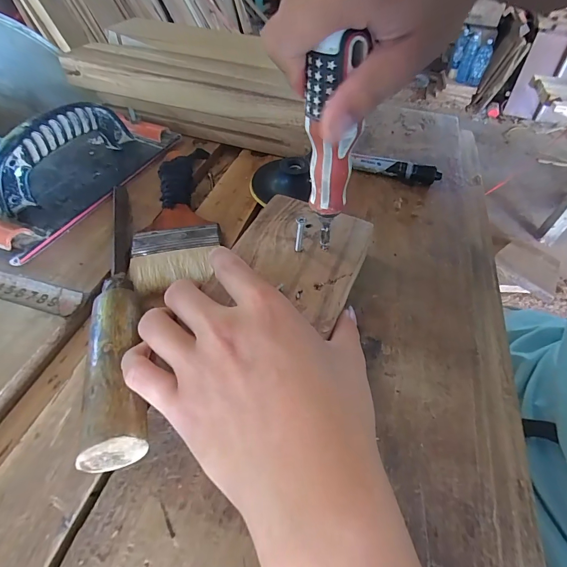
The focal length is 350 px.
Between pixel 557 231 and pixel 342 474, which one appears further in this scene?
pixel 557 231

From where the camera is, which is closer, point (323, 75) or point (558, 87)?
point (323, 75)

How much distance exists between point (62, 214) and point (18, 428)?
17.7 cm

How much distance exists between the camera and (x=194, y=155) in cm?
39.0

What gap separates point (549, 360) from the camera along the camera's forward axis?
350 mm

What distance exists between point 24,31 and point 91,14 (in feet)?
6.490

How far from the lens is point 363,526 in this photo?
4.98 inches

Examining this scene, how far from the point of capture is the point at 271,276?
9.47 inches

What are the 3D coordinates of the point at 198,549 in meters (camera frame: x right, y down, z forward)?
(-0.039, 0.126, 0.189)

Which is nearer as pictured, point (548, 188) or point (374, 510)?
point (374, 510)

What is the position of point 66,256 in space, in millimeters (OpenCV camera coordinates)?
(-182, -26, 307)

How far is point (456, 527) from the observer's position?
0.190m

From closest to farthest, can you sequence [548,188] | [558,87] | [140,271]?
[140,271] < [558,87] < [548,188]

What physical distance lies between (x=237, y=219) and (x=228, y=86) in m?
0.157

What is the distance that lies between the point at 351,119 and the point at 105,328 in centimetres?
18.6

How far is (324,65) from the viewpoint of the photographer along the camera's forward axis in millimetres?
153

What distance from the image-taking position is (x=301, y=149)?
0.386 m

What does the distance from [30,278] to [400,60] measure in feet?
1.021

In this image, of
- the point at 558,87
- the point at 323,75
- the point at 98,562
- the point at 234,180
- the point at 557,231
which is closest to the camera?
the point at 323,75

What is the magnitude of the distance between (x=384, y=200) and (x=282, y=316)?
0.747ft

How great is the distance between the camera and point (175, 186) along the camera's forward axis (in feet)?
1.115

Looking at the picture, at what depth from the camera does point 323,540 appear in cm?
12.6

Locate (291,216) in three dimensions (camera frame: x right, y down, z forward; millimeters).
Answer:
(8, -58, 281)
